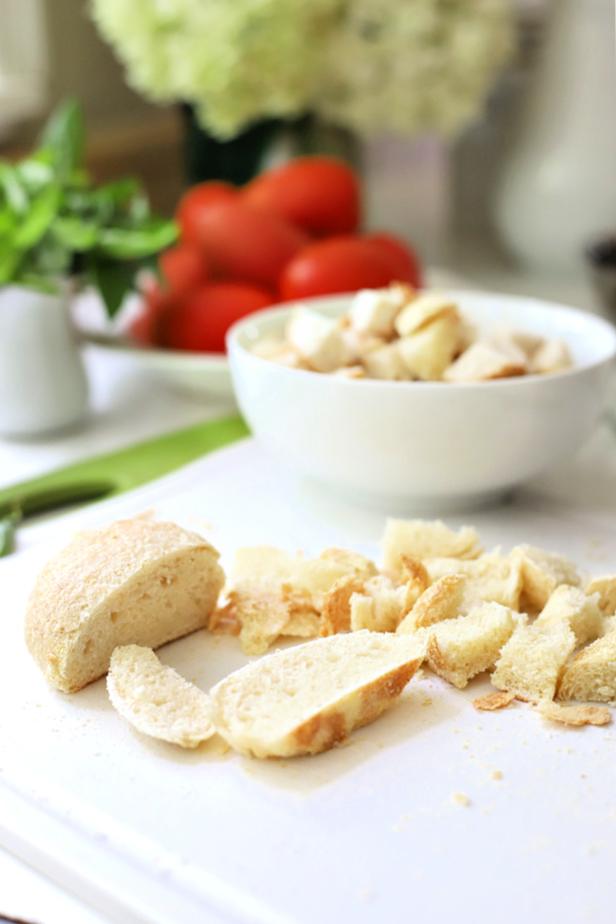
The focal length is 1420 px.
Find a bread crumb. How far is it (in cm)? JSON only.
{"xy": [575, 714], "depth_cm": 56.0}
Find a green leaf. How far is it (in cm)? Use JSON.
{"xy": [65, 138], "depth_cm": 88.8}
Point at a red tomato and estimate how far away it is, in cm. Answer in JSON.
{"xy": [335, 268], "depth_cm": 88.0}
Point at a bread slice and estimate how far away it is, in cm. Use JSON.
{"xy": [312, 693], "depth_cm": 55.3}
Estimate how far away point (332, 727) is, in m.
0.546
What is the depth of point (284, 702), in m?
0.550
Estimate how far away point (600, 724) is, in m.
0.557
